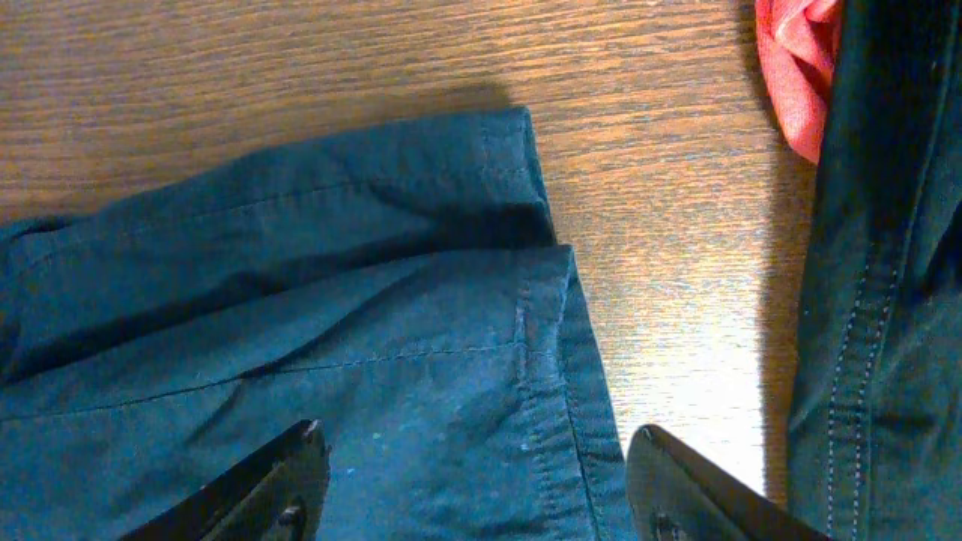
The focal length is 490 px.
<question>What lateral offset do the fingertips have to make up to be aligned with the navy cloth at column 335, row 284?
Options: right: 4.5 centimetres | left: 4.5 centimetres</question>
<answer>left: 4.5 centimetres</answer>
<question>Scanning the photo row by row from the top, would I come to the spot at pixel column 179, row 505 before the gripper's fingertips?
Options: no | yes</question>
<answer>no</answer>
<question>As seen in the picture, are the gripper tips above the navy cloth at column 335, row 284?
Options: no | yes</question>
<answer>no</answer>
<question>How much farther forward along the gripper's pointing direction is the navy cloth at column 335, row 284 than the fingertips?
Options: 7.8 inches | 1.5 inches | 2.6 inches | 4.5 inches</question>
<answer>2.6 inches</answer>
